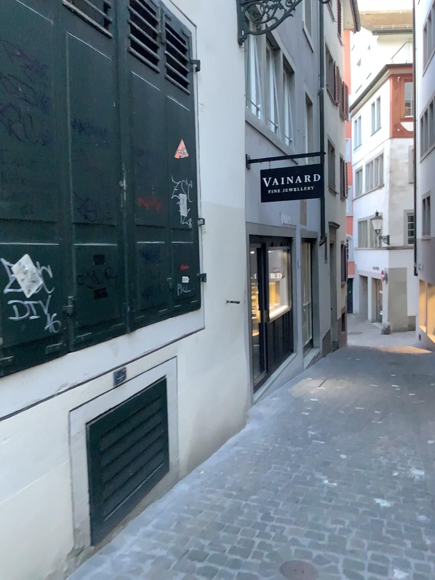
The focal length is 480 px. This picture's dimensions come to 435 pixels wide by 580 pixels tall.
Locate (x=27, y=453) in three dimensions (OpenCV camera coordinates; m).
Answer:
(-0.76, 0.68, 1.94)

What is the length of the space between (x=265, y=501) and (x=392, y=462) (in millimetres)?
1403

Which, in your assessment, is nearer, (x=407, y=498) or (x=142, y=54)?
(x=142, y=54)

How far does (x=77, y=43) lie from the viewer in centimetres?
219

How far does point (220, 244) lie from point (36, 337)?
7.46 feet

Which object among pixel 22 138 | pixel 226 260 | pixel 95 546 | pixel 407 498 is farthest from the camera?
pixel 226 260

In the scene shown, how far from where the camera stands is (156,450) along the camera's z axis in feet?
10.0

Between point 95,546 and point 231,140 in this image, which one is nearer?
point 95,546

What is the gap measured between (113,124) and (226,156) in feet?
5.96

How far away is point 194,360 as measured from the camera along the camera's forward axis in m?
3.63

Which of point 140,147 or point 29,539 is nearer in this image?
point 29,539

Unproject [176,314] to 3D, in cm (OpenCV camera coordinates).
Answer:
(-27, 21, 332)

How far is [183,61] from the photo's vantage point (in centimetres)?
340

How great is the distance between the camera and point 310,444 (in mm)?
4293

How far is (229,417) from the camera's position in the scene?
439 cm

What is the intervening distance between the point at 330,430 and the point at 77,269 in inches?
133

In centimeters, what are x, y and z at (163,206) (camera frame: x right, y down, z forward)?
(-34, -49, 309)

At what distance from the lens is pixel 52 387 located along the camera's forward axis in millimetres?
2100

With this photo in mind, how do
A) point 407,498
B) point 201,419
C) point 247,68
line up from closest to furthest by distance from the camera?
point 407,498, point 201,419, point 247,68

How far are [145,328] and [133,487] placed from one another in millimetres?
908

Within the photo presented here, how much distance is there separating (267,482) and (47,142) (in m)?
2.63

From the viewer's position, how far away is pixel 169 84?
3.19 m

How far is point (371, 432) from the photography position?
15.3 feet
